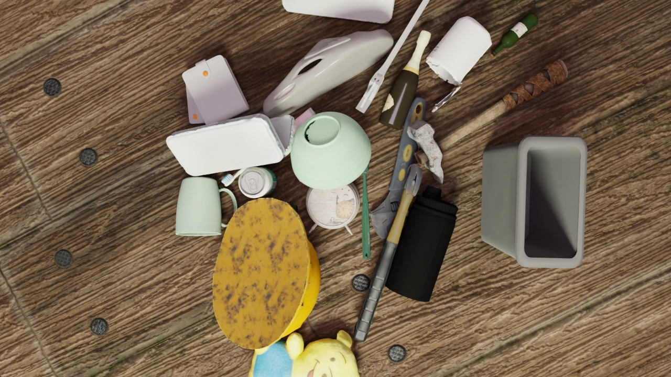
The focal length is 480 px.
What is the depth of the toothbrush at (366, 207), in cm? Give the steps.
Opposite edges: (366, 168), (366, 259)
Real size across the view ≈ 17.3 cm
Size in the image = 259 − 168 = 91 px
Distance from the camera = focal length × real size / size in the image = 480 × 17.3 / 91 = 91.3 cm
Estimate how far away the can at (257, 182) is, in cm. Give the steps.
Opposite edges: (238, 182), (276, 182)
Real size across the view ≈ 7.0 cm
Size in the image = 276 − 238 = 38 px
Distance from the camera = focal length × real size / size in the image = 480 × 7.0 / 38 = 88.4 cm
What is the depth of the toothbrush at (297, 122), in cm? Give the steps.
Opposite edges: (222, 184), (312, 109)
Real size across the view ≈ 22.1 cm
Size in the image = √((312 − 222)² + (184 − 109)²) = 117 px
Distance from the camera = focal length × real size / size in the image = 480 × 22.1 / 117 = 90.7 cm
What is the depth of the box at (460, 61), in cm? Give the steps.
Opposite edges: (490, 37), (431, 111)
Real size across the view ≈ 17.0 cm
Size in the image = √((490 − 431)² + (111 − 37)²) = 95 px
Distance from the camera = focal length × real size / size in the image = 480 × 17.0 / 95 = 85.9 cm
